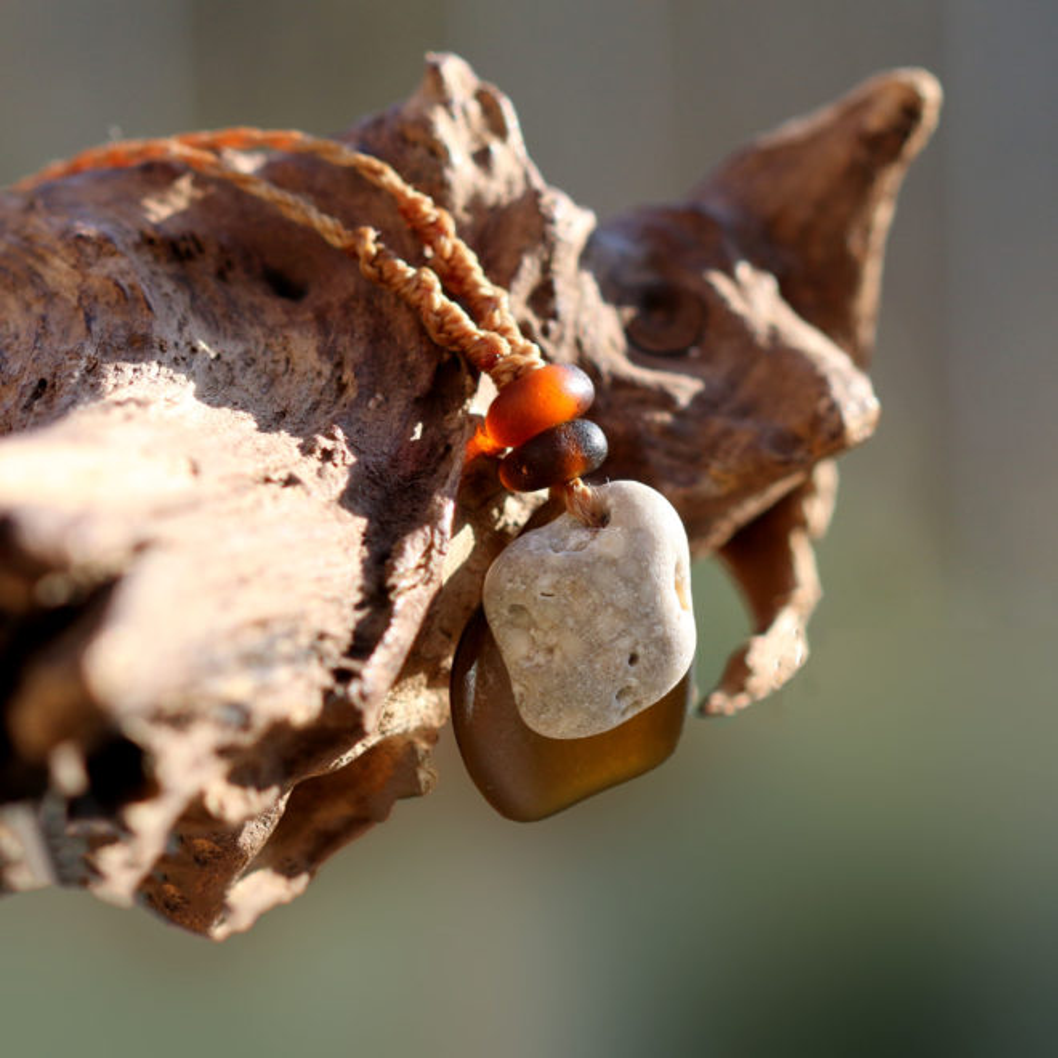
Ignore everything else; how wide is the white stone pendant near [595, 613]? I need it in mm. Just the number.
19

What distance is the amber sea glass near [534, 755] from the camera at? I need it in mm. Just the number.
157

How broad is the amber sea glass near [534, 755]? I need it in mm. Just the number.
19

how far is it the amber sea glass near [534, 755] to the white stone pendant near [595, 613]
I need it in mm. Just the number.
17

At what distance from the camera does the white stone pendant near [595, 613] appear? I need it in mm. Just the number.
148

